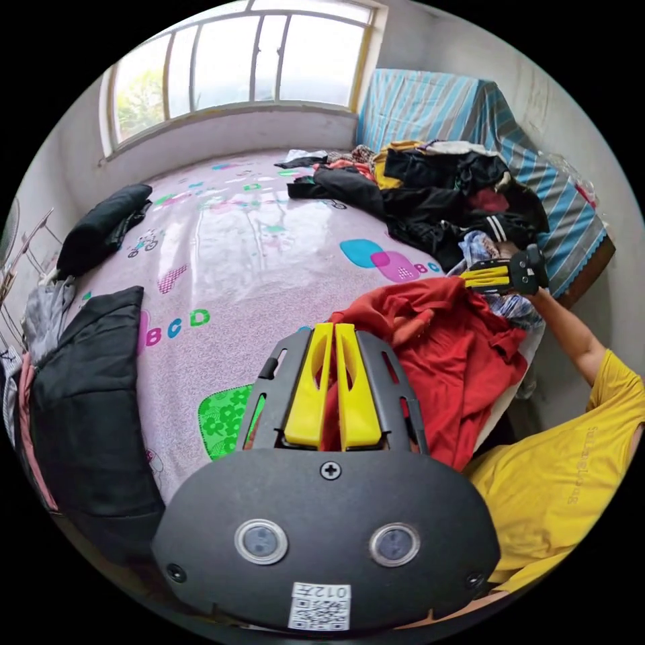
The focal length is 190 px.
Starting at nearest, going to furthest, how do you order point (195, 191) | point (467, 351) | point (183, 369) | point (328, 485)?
point (328, 485), point (183, 369), point (467, 351), point (195, 191)

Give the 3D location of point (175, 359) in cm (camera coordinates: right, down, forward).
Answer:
(-33.9, 7.3, 34.7)

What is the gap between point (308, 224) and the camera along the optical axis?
700mm

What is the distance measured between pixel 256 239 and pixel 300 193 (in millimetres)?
441

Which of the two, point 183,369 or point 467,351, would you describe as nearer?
point 183,369

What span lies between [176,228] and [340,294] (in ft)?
2.63

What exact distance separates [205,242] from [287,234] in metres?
0.31

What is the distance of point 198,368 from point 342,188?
98.3 cm

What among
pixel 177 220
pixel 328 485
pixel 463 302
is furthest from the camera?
pixel 177 220

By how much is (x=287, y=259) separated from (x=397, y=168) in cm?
86.9

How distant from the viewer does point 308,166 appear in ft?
3.95

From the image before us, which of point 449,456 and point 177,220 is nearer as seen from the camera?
point 449,456

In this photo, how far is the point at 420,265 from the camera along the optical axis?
0.66 m

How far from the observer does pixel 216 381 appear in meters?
0.34

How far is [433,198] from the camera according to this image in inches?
27.38

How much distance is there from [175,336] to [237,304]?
18.1 cm

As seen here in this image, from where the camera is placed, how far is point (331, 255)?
0.60 metres

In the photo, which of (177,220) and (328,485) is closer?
(328,485)

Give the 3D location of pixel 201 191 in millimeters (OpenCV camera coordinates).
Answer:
(-767, -851, 855)

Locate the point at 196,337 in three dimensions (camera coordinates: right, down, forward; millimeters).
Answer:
(-295, 23, 379)

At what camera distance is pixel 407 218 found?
77.8 cm

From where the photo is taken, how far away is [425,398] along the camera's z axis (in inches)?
14.57

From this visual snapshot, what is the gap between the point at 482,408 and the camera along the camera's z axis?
0.34m
